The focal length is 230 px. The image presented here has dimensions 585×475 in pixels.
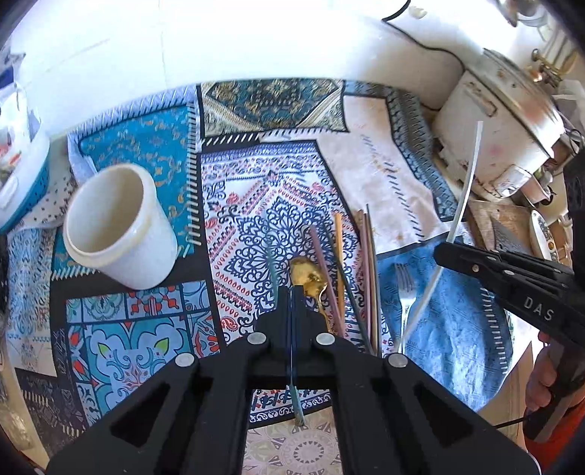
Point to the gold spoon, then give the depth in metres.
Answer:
[306, 274], 0.235 metres

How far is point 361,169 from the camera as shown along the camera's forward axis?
1.056 ft

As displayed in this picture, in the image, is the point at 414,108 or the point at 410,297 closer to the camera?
the point at 410,297

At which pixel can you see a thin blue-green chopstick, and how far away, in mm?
(270, 259), 239 mm

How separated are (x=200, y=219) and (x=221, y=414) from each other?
22.4 cm

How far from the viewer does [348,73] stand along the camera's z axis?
1.052 ft

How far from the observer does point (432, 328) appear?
23.3cm

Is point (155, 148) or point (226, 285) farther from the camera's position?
point (155, 148)

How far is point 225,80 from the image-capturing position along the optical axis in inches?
11.18

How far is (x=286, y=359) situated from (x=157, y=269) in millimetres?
165

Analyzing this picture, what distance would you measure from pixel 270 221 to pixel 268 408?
19.8 cm

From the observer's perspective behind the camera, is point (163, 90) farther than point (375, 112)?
No

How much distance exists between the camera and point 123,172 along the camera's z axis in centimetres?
15.0

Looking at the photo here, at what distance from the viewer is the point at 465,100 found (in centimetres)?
27.4

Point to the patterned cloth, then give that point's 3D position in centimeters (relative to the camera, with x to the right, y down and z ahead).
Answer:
(253, 188), at (-4.7, -5.9, 27.3)

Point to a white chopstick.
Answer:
(466, 188)

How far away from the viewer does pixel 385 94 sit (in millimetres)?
361

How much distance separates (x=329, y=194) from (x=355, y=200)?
0.036m

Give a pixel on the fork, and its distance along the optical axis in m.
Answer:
[404,289], 0.236 m

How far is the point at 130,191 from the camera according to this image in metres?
0.158

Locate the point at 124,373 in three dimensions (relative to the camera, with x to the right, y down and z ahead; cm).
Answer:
(-16.6, 13.6, 15.4)

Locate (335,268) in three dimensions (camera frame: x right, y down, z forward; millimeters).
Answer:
(46, 33, 243)

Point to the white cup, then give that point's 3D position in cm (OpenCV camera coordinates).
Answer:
(120, 226), at (-16.2, -1.0, 17.4)
